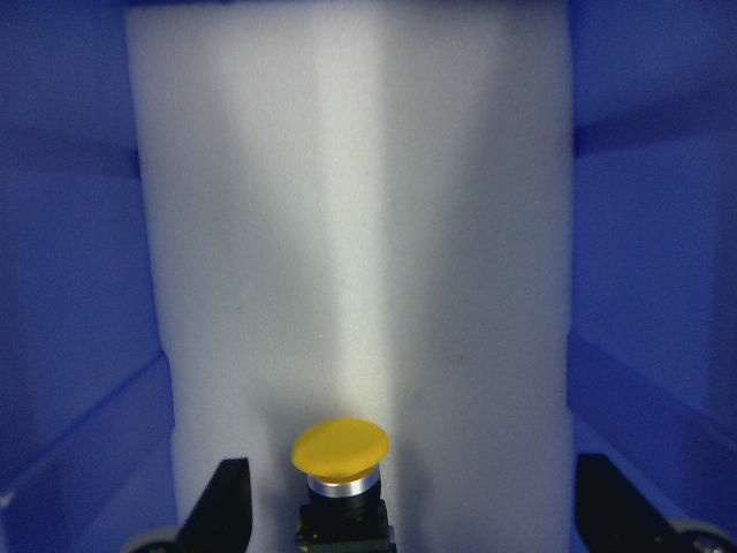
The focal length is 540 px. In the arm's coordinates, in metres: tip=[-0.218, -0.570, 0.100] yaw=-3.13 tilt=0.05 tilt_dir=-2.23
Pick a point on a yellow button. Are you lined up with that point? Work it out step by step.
Yellow button: pixel (341, 448)
Where the gripper would land: (393, 398)
Offset right in the picture ≈ -0.022 m
Offset up in the picture ≈ -0.014 m
Picture right, in the arm's axes = (cos(yaw), sin(yaw)) = (cos(-3.13), sin(-3.13)) = (-1.000, -0.012)
Picture up, in the arm's axes = (-sin(yaw), cos(yaw)) = (0.012, -1.000)
Move = offset right × picture right + offset up × picture up = -0.022 × (-1.000, -0.012) + (-0.014) × (0.012, -1.000) = (0.022, 0.014) m
Target = tip + move = (-0.218, -0.570) + (0.022, 0.014) = (-0.196, -0.556) m
Distance to move = √(0.022² + 0.014²) = 0.026 m
Lined up (within 0.02 m)? 0.026 ≥ 0.02, so no
